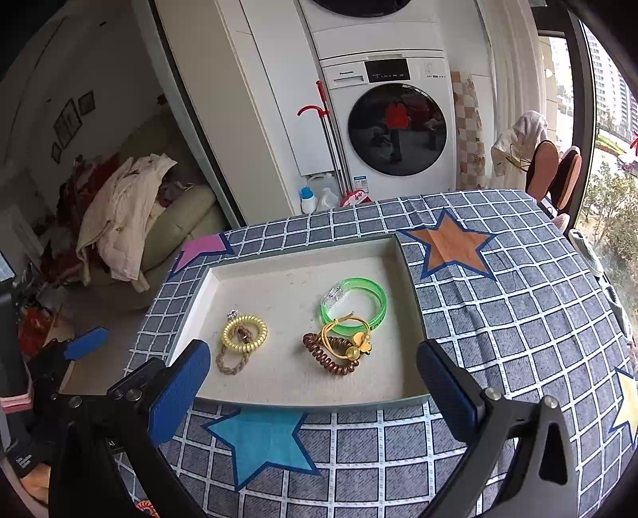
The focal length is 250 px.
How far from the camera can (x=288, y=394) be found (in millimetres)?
227

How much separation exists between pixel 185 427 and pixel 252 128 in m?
0.98

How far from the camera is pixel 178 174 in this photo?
1047mm

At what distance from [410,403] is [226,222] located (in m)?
1.28

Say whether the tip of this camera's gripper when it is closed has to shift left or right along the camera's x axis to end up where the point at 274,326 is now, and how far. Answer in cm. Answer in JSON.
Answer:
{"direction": "left", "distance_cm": 4.7}

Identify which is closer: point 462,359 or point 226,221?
point 462,359

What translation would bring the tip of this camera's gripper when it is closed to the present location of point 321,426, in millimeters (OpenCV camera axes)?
(8, 108, 67)

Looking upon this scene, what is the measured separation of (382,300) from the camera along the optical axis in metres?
0.27

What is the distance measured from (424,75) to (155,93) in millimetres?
1943

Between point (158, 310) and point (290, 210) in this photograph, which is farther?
point (290, 210)

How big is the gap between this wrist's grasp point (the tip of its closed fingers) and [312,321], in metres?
0.16

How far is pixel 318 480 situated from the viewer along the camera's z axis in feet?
0.52

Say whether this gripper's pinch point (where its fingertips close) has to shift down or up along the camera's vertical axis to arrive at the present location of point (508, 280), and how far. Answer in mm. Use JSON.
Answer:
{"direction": "up", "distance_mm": 26}

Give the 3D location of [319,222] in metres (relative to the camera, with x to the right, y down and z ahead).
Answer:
(0.014, -0.087, 0.427)

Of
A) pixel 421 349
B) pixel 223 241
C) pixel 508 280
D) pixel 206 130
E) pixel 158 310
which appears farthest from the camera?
pixel 206 130

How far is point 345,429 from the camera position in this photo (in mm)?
190

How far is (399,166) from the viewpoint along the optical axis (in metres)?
1.11

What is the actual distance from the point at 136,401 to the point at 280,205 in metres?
1.10

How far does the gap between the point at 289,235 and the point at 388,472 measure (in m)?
0.38

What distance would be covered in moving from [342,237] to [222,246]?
24.3cm

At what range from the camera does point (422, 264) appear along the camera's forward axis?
0.30 m

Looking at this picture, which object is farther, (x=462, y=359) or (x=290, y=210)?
(x=290, y=210)

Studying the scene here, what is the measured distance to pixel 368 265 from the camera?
1.059 feet

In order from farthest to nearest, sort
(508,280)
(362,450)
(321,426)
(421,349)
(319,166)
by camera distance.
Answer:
(319,166)
(508,280)
(321,426)
(362,450)
(421,349)

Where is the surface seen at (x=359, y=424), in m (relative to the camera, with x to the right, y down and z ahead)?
(0.043, 0.138, 0.189)

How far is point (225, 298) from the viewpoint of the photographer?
1.161ft

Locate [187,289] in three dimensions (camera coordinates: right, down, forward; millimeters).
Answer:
(-226, 31, 405)
